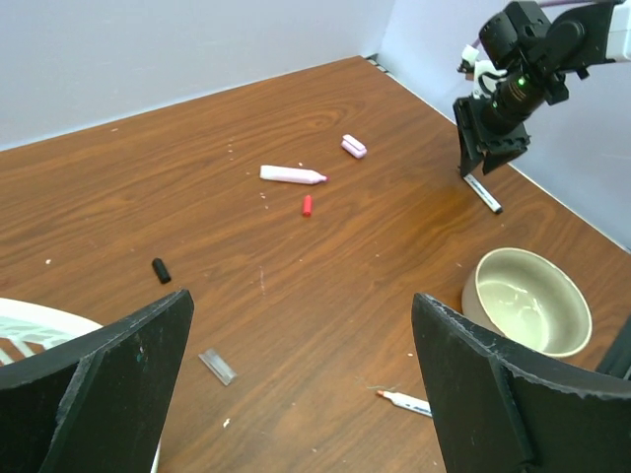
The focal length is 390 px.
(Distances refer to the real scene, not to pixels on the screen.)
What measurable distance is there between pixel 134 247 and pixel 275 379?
0.233 meters

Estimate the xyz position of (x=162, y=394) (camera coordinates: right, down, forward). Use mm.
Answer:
(-50, 49, 120)

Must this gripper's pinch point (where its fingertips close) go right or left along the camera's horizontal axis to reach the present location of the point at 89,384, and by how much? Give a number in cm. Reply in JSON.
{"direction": "left", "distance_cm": 4.2}

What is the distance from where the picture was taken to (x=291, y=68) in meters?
0.765

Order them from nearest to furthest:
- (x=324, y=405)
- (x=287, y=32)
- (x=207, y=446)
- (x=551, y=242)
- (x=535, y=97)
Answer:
(x=207, y=446) < (x=324, y=405) < (x=535, y=97) < (x=551, y=242) < (x=287, y=32)

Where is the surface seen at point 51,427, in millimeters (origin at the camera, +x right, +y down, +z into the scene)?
(-50, 35, 70)

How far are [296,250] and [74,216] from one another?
28.0 cm

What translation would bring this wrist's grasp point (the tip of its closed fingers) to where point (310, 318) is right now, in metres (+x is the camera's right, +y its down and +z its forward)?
(-0.006, 0.068, 0.301)

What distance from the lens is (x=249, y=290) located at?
457 mm

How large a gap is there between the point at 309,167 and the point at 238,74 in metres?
0.241

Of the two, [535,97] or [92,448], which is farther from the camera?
[535,97]

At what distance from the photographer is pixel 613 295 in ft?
1.845

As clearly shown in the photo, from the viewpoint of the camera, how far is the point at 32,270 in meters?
0.422

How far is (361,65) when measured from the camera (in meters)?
0.840

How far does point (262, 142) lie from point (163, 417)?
54.7 centimetres

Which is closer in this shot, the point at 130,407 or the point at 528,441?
the point at 528,441

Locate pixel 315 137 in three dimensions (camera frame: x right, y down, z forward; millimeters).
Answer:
(-10, -174, 655)

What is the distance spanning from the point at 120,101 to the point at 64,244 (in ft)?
0.842

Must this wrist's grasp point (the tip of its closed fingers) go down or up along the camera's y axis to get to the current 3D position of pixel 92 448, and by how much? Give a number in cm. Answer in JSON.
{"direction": "down", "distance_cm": 2.1}

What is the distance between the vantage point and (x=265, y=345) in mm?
419

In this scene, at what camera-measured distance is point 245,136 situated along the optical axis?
623 millimetres

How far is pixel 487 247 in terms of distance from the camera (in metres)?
0.572

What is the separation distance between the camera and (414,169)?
2.141 feet

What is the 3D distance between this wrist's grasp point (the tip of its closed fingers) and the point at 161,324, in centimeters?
5.1

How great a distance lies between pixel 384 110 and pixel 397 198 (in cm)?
23.7

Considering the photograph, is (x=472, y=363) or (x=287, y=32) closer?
(x=472, y=363)

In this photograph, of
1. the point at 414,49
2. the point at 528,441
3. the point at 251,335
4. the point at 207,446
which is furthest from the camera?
the point at 414,49
